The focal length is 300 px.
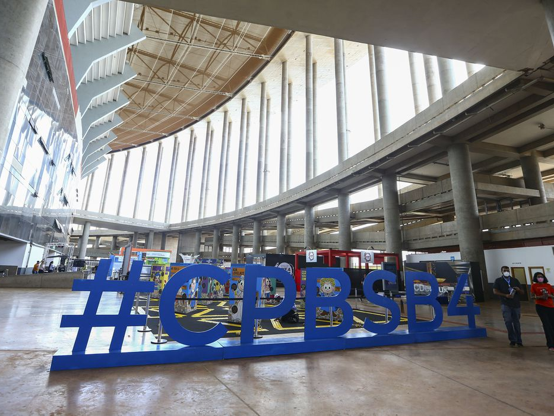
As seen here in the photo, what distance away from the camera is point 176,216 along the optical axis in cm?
6566

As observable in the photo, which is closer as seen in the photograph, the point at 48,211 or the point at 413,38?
the point at 413,38

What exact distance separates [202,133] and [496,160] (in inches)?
1954

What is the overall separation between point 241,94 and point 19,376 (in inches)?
1911

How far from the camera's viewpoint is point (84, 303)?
1160 cm

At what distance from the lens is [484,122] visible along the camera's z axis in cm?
1668

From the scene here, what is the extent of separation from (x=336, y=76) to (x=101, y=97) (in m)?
24.1

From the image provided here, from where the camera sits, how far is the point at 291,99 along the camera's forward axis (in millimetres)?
43513

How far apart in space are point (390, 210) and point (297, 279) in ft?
30.1

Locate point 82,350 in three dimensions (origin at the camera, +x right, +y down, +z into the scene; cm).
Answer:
(-277, 203, 427)

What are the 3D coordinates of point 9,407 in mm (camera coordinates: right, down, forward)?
(-2605, 1937, 2906)

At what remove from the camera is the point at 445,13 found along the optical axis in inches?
303

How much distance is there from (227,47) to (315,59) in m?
11.7

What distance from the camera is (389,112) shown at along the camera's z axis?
85.3 ft

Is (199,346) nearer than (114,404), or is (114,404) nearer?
(114,404)

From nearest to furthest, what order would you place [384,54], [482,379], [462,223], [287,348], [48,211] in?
[482,379] < [287,348] < [462,223] < [48,211] < [384,54]

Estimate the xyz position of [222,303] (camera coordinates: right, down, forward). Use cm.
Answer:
(-236, 417, 1308)

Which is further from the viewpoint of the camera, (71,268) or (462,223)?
(71,268)

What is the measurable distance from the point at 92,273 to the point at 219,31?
31.2 meters

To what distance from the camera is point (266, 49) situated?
3958cm

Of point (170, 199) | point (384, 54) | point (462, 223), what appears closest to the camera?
point (462, 223)

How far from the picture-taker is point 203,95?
47.6 metres

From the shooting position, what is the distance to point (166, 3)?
735cm
